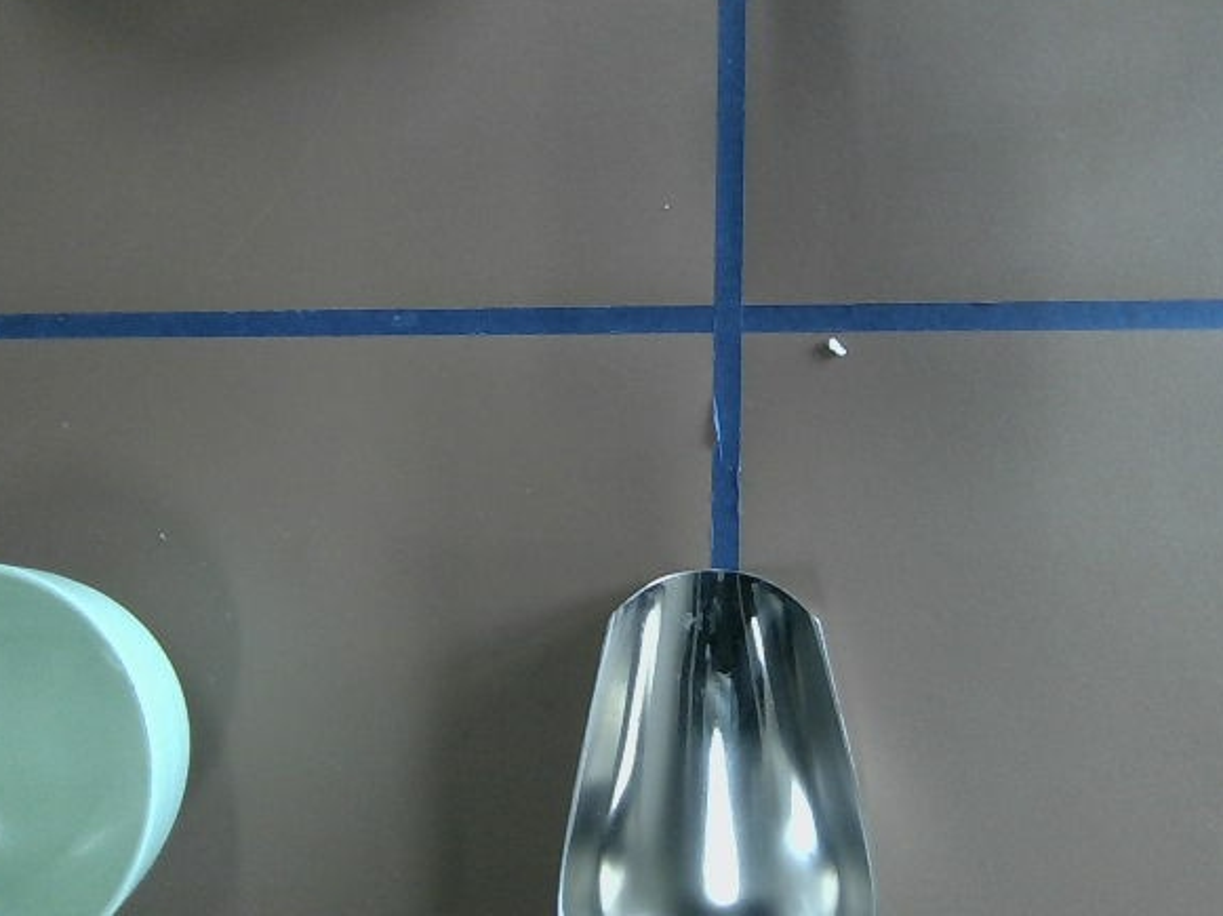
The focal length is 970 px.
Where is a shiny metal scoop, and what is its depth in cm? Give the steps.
Position in the image: (716, 799)
Opposite edges: (584, 743), (847, 743)
Apparent size = 847 - 584 = 263 px
Physical size: about 8.7 cm
Depth = focal length * physical size / apparent size = 970 * 8.7 / 263 = 32.1 cm
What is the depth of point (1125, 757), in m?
0.33
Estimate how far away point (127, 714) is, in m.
0.36
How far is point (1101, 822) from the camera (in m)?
0.33
